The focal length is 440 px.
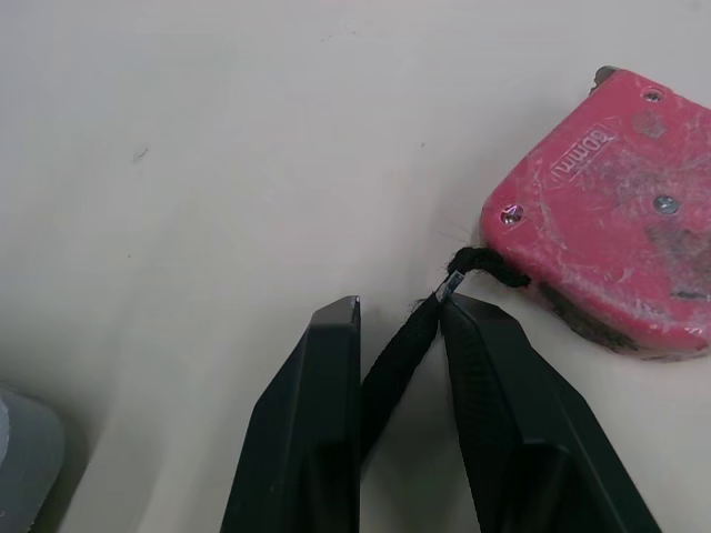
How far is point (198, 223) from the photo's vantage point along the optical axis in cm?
13.2

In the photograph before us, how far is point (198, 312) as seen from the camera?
0.12 m

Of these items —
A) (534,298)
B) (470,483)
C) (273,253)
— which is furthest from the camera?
(273,253)

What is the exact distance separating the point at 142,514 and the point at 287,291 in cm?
6.0

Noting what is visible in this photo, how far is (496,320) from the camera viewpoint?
82 mm

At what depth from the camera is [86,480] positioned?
0.325 ft

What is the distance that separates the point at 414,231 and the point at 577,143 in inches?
1.75

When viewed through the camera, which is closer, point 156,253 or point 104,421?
point 104,421

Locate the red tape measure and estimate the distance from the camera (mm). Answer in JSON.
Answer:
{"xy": [612, 204], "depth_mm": 94}

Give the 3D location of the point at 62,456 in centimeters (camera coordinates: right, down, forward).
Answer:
(-6.6, 4.2, 9.6)

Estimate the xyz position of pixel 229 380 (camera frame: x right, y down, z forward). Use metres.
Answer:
(-0.032, 0.028, 0.106)

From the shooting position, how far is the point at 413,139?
13.4 centimetres

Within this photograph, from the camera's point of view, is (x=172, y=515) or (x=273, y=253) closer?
(x=172, y=515)

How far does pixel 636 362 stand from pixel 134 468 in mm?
119

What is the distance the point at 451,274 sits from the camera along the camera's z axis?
106 millimetres

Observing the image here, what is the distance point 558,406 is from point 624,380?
48 millimetres

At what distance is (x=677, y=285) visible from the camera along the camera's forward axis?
3.30 inches

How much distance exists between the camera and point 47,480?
0.302 feet
